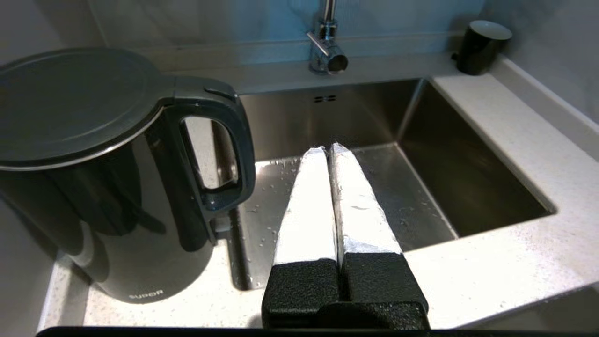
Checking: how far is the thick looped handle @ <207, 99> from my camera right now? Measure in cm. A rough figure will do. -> It's about 23 cm away.
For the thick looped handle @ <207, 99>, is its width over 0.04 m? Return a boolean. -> True
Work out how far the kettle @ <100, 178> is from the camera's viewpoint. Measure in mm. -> Around 199 mm.
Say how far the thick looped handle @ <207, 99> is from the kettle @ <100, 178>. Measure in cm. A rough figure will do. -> It's about 9 cm.
